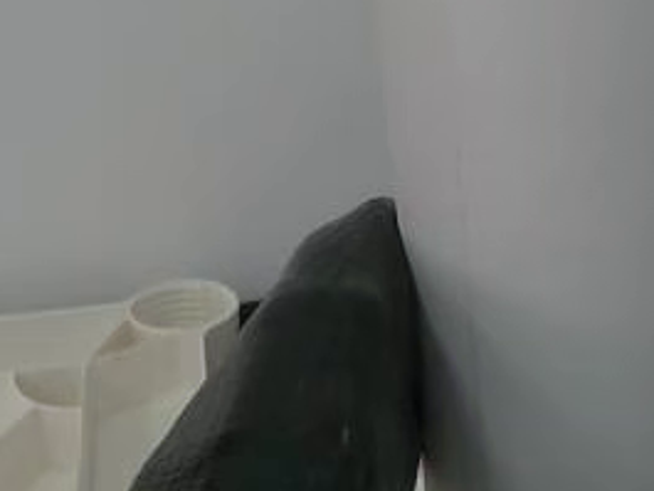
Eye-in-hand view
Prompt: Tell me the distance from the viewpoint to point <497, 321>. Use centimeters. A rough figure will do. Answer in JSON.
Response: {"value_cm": 8}

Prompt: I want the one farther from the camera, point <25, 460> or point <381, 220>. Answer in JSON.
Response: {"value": "point <25, 460>"}

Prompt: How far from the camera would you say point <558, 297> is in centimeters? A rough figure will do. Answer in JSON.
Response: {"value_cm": 7}

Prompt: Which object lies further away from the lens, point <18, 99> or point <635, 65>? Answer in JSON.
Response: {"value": "point <18, 99>"}

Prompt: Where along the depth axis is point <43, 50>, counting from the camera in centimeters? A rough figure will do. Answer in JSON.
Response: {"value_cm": 48}

